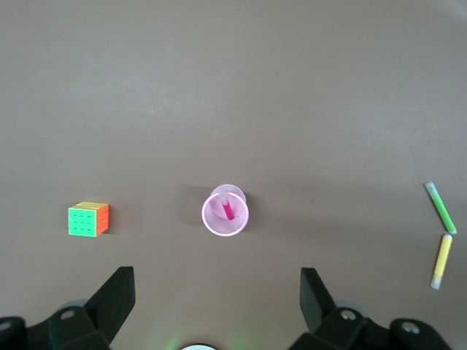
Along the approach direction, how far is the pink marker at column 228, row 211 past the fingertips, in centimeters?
42.4 centimeters

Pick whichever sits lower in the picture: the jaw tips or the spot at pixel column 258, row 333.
the spot at pixel column 258, row 333

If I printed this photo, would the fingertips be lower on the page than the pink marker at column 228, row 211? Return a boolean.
true

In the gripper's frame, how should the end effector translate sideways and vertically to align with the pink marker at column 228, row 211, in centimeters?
0.5 centimeters left, 4.4 centimeters down

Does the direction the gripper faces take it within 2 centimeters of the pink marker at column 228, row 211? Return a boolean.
false

